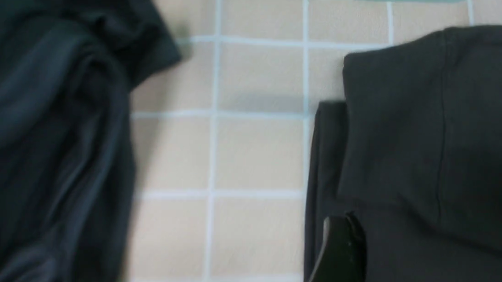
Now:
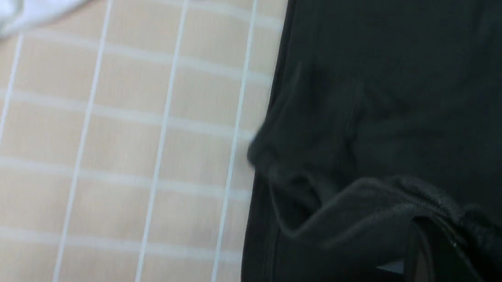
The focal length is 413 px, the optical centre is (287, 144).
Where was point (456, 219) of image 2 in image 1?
on the gripper
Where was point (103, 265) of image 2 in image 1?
out of view
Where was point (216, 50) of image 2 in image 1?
out of view
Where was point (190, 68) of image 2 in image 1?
out of view
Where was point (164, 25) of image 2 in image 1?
out of view
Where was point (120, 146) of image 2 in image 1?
out of view
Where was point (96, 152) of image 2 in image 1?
out of view
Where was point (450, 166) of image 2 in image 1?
out of view
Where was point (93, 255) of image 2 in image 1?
out of view
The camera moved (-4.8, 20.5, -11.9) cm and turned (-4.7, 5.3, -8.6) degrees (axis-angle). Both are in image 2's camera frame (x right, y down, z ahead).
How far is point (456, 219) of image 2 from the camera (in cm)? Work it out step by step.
In image 1: it moves with the camera, so can't triangulate
Depth by eye ~ 11.0 cm
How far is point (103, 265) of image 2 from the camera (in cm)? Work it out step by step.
In image 1: out of view, so can't triangulate
Depth by eye ~ 26.3 cm
